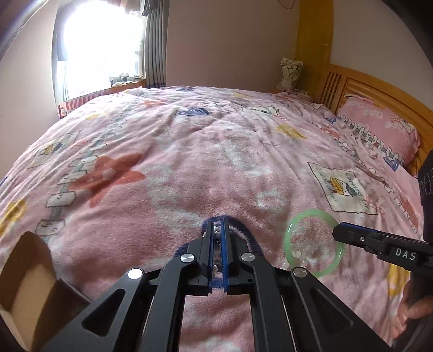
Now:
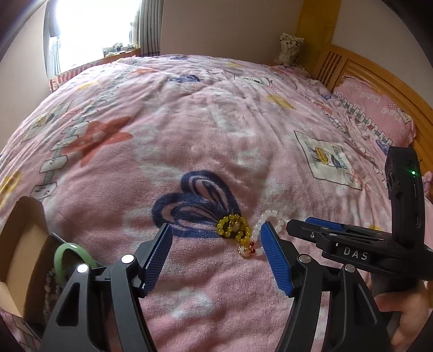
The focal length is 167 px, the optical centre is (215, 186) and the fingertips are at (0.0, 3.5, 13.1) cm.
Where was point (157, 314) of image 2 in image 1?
out of view
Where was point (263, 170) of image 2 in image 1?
[284, 211]
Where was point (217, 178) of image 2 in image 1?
[239, 224]
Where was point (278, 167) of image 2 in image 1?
[298, 206]
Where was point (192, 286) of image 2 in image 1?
[219, 336]
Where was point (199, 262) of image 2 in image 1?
[226, 312]
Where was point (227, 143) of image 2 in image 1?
[245, 183]
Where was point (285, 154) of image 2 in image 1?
[303, 190]
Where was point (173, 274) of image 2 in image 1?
[199, 326]
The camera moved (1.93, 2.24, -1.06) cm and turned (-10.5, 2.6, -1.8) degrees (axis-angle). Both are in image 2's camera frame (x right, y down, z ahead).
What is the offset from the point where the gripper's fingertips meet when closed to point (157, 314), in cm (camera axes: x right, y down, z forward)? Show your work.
In image 1: out of view, so can't triangulate
Depth ≈ 13.0 cm
Right of the camera ≈ -6.1 cm
Down from the camera ≈ 13.6 cm
Offset = (right, down, depth) - fingertips = (-6.1, 13.6, 13.0) - (0.0, 3.5, 13.1) = (-6.1, 10.1, -0.1) cm
Between the fingers? no
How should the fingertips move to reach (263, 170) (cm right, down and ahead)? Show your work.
In image 1: (284, 211)
Lens distortion: too large to triangulate
Depth ≈ 27.6 cm
Right of the camera ≈ 8.2 cm
Down from the camera ≈ -2.7 cm
Offset = (right, down, depth) - fingertips = (8.2, -2.7, 27.6) - (0.0, 3.5, 13.1) = (8.2, -6.2, 14.5) cm
Between the fingers? no
